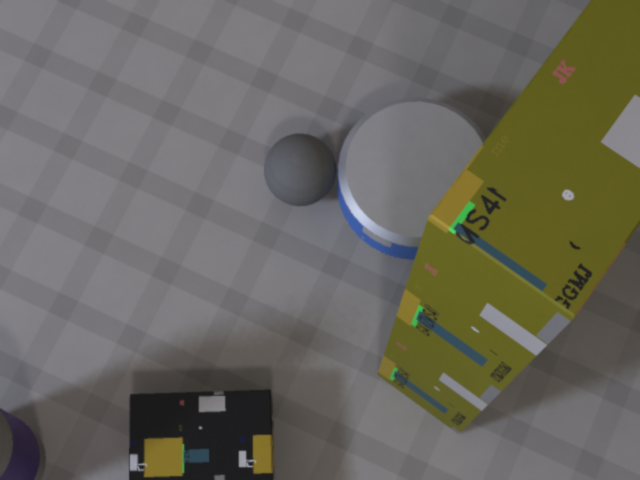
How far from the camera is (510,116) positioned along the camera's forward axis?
0.38m

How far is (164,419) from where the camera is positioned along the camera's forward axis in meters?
0.62

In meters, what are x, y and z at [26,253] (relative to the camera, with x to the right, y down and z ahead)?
(-0.162, 0.007, 0.672)

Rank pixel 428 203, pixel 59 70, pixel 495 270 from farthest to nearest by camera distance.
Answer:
pixel 59 70 > pixel 428 203 > pixel 495 270

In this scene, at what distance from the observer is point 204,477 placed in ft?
2.00

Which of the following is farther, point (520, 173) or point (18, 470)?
point (18, 470)

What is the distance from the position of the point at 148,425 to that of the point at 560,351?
224mm

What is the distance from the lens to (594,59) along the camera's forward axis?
0.39m

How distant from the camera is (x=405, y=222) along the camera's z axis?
25.29 inches

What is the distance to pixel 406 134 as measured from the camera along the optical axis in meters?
0.66

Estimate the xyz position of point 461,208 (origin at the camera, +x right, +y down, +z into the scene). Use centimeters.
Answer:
(4.3, -1.0, 37.3)

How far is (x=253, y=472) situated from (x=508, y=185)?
28.6 centimetres

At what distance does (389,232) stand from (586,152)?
268 millimetres

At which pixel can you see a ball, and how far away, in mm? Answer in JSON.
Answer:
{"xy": [300, 169], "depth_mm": 646}

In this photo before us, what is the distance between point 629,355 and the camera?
660mm

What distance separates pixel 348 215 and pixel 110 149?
5.62 inches

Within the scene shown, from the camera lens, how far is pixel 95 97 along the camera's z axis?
69.8 centimetres

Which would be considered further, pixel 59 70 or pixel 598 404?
pixel 59 70
